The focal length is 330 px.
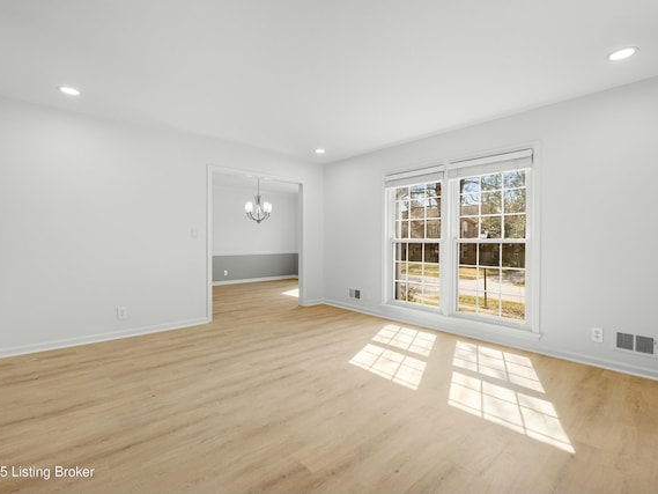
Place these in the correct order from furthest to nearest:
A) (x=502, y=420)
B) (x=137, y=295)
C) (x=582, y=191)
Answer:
1. (x=137, y=295)
2. (x=582, y=191)
3. (x=502, y=420)

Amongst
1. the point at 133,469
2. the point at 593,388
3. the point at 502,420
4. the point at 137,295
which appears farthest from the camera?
the point at 137,295

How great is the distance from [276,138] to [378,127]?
144cm

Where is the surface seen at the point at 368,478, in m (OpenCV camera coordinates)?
(0.20, 1.15, 1.63)

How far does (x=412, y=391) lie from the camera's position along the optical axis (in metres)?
2.58

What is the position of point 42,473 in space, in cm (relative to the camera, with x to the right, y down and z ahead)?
(-145, 115, 169)

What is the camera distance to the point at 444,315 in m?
4.26

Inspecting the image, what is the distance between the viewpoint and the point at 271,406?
2.35 metres

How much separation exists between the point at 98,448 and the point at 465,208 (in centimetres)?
413

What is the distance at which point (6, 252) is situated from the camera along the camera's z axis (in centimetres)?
336

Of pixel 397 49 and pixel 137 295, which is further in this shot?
pixel 137 295

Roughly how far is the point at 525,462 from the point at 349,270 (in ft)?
13.1

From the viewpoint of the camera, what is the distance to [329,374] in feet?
9.55

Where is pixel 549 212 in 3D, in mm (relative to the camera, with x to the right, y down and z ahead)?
(2280, -359, 3337)

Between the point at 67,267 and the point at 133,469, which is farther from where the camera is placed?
the point at 67,267

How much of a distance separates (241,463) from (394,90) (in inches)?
124

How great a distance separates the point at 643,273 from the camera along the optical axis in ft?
9.24

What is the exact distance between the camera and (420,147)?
454cm

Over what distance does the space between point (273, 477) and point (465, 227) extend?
3502 millimetres

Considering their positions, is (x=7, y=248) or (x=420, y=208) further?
(x=420, y=208)

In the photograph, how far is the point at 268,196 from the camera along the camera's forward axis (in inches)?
383

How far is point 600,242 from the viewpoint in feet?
9.93

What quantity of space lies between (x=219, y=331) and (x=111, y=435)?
89.3 inches
